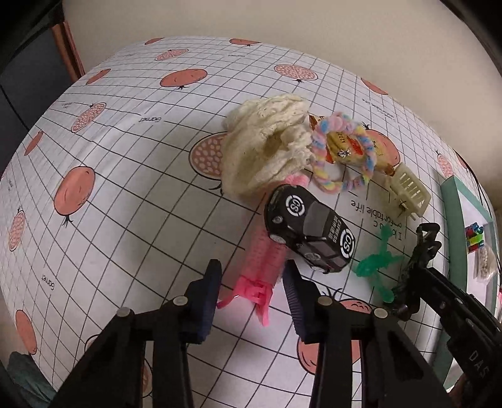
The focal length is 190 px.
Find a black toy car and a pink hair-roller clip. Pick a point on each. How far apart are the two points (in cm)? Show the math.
Black toy car: pixel (298, 221), depth ≈ 10.1 cm
Pink hair-roller clip: pixel (265, 255), depth ≈ 11.4 cm
Difference in the image plane ≈ 2.6 cm
Depth difference = 11.4 - 10.1 = 1.3 cm
Distance = √(difference in the image plane² + depth difference²) = √(2.6² + 1.3²) = 2.9 cm
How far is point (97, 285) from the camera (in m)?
0.113
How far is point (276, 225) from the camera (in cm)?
10.2
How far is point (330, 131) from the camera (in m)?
0.110
